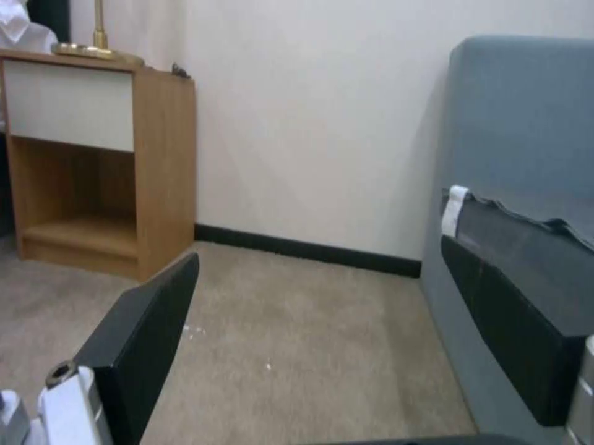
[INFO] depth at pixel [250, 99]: 104.5 centimetres
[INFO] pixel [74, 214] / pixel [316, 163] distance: 84.4 centimetres
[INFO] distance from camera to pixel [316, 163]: 105.0 centimetres
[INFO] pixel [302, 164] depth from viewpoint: 105.8 centimetres
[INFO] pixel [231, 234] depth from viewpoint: 113.5 centimetres
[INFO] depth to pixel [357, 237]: 107.6 centimetres
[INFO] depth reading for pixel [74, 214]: 103.9 centimetres
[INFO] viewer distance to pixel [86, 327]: 66.5 centimetres
